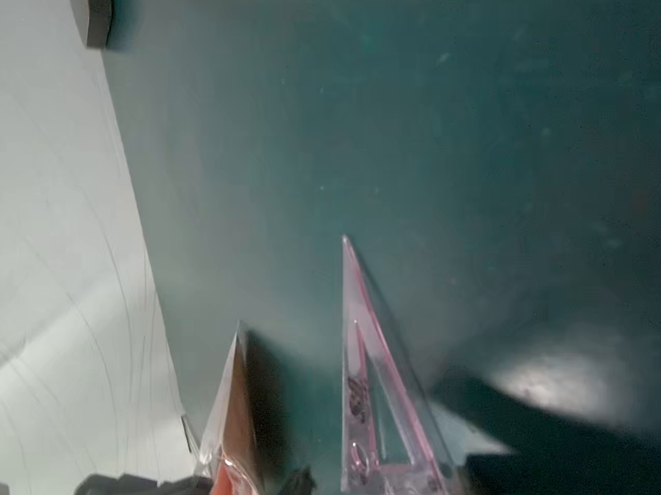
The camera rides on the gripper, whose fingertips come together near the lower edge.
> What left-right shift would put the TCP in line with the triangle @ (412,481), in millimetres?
right by 12
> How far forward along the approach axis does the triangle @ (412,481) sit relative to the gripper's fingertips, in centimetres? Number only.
1.1
